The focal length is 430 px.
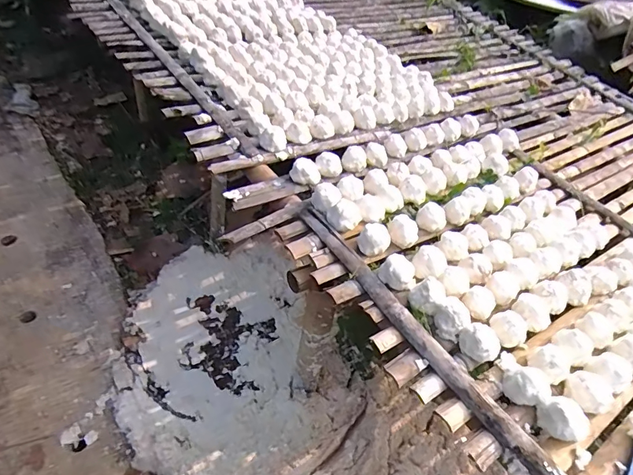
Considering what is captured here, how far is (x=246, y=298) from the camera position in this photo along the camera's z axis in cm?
176.2

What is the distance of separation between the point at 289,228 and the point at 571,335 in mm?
625

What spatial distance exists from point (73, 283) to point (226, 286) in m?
0.564

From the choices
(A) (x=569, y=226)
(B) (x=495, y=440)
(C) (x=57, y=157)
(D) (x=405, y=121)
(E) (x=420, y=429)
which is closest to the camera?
(B) (x=495, y=440)

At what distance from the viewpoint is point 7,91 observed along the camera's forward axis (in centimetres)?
224.7

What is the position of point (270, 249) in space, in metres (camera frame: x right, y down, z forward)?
(-0.189, 0.054, 1.833)

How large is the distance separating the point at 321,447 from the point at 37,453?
0.831 m

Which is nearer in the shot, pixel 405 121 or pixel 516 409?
pixel 516 409

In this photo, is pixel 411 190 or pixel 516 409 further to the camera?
pixel 411 190

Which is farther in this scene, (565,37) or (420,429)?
(565,37)

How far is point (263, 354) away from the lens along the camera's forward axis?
5.274 feet

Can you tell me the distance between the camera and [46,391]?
1390 mm

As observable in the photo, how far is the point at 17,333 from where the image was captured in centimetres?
151.2

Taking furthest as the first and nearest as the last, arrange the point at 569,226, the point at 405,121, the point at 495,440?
the point at 405,121
the point at 569,226
the point at 495,440

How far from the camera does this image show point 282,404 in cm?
140.6

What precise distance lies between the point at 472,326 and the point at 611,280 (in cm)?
43.8

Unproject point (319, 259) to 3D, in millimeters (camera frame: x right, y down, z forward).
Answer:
(9, 49, 943)

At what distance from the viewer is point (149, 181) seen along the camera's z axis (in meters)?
2.074

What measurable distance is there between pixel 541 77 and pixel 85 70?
2243 millimetres

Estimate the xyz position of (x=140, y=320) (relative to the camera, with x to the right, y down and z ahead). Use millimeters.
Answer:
(-644, 307, 1613)

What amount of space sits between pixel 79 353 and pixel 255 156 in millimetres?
954

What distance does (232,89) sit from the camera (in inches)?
50.83

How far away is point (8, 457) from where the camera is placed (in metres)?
1.262
